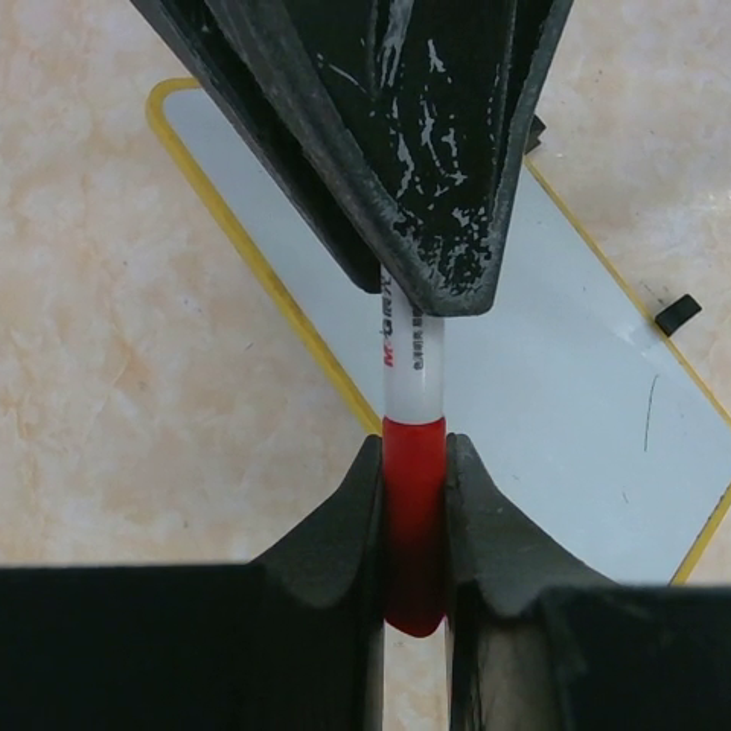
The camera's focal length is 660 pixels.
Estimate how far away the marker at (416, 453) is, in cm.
10.8
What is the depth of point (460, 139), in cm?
8.7
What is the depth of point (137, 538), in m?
0.45
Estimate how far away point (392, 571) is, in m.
0.12
